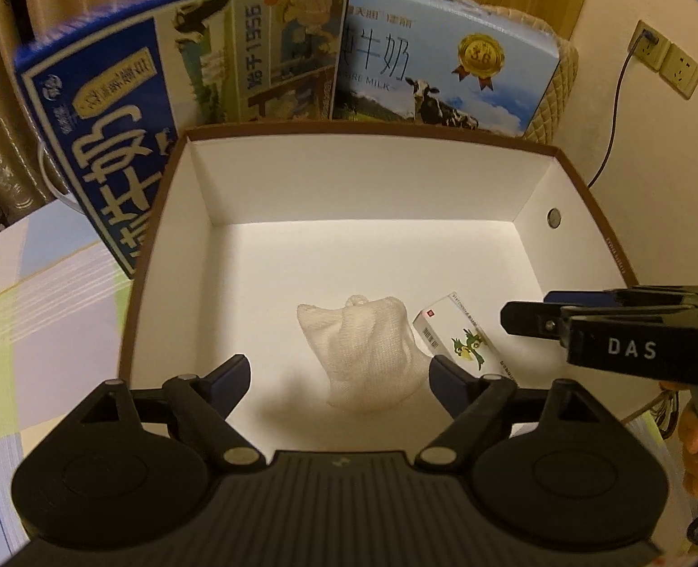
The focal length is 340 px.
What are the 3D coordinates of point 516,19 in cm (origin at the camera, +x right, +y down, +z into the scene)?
(28.4, -43.7, 37.7)

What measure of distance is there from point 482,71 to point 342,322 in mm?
275

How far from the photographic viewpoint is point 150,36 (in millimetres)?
139

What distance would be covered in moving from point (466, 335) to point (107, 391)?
0.244 meters

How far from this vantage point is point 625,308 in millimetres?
111

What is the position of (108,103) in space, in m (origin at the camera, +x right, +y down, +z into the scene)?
(-0.153, -0.115, 0.151)

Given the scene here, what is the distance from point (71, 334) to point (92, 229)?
0.128m

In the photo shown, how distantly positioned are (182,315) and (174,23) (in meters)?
0.203

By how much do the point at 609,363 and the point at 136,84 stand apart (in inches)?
11.50

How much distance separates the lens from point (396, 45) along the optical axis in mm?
283

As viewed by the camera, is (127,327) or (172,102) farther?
(172,102)

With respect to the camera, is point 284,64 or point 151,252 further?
point 284,64

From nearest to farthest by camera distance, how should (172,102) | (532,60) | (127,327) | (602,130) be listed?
(127,327)
(172,102)
(532,60)
(602,130)

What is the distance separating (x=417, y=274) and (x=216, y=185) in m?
0.202

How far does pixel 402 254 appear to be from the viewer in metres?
0.323

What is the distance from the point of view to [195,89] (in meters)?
0.199

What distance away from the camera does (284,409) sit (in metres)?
0.238

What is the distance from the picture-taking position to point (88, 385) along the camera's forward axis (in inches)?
8.56

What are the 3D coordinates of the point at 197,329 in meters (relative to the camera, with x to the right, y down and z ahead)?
(-0.120, 0.037, 0.247)

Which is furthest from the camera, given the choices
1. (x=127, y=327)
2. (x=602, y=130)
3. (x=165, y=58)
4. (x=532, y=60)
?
(x=602, y=130)

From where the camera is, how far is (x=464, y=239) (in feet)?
1.123

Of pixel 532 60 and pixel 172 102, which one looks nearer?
pixel 172 102

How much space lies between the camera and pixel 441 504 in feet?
0.155
